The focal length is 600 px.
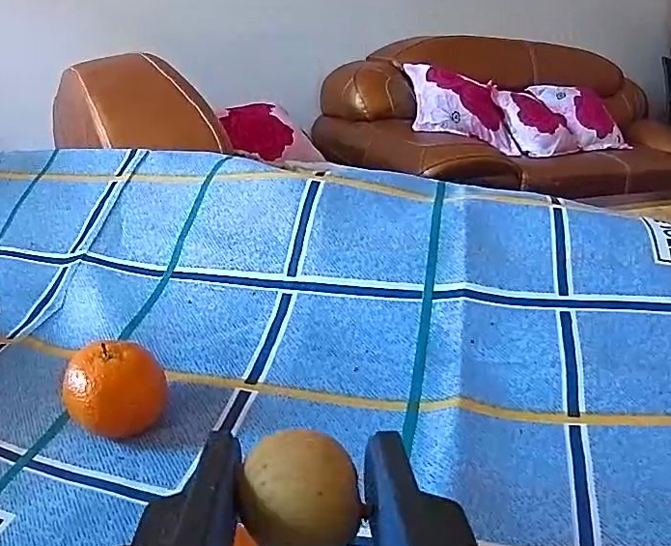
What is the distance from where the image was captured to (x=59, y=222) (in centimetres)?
39.4

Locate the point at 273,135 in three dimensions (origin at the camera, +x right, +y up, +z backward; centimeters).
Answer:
(-21.0, 47.5, -200.7)

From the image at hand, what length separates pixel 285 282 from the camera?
339 mm

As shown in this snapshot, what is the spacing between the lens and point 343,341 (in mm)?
306

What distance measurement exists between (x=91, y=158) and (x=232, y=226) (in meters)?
0.16

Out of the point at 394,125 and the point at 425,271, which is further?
the point at 394,125

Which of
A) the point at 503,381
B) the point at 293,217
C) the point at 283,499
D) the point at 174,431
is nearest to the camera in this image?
the point at 283,499

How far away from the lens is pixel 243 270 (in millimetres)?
347

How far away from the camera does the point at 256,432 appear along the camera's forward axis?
0.25 metres

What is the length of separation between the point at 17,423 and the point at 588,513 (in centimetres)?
25.2

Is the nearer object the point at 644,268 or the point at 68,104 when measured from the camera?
the point at 644,268

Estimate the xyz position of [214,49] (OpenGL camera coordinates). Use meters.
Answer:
(-0.524, 0.997, -2.471)

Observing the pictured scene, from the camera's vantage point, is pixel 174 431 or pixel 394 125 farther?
pixel 394 125

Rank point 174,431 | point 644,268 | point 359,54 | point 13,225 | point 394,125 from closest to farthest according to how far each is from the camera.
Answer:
point 174,431, point 644,268, point 13,225, point 394,125, point 359,54

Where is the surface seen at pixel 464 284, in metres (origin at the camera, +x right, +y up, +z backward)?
(0.071, -0.006, -0.319)

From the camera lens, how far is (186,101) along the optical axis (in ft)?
4.35

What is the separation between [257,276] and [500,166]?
6.435ft

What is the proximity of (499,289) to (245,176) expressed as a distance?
7.11 inches

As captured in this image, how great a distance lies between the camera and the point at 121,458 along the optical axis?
231 millimetres

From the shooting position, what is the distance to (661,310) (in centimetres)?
29.2

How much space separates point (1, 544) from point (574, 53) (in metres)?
3.46

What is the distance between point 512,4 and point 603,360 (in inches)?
127.99

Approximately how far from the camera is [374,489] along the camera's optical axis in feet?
0.34
